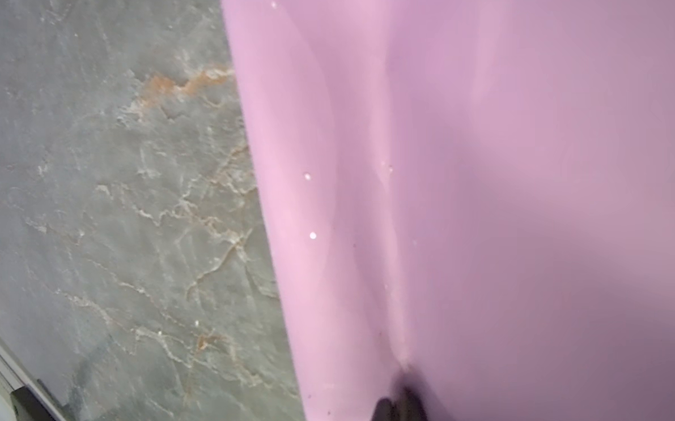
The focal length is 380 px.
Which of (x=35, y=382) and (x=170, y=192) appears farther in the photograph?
(x=35, y=382)

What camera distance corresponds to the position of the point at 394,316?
0.299 ft

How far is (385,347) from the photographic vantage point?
3.77 inches

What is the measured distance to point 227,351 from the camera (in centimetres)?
14.5

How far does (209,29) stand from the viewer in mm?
108

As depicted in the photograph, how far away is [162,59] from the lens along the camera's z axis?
12.7 centimetres

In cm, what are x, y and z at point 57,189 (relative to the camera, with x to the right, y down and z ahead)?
(-13.7, -1.0, 21.4)

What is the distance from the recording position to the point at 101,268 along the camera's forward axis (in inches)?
8.02

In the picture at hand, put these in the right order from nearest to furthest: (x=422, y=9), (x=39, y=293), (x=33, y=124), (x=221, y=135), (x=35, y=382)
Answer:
(x=422, y=9), (x=221, y=135), (x=33, y=124), (x=39, y=293), (x=35, y=382)

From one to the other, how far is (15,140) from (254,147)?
197mm

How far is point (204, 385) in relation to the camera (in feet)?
0.537

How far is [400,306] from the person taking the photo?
8.9 cm

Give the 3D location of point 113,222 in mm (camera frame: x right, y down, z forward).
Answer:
(-94, 5, 180)

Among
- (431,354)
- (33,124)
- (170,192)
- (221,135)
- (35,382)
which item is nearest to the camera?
(431,354)

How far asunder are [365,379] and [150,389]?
0.468 feet

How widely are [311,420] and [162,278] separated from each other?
8.1 cm

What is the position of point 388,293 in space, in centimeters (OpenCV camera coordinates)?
(1.3, 1.8, 9.0)

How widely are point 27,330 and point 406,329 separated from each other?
1.142 feet

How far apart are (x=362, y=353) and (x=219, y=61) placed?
83 millimetres

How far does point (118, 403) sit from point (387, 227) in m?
0.225

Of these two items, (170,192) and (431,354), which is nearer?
(431,354)

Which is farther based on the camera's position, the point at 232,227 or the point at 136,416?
the point at 136,416

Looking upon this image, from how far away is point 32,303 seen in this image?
30.1 centimetres
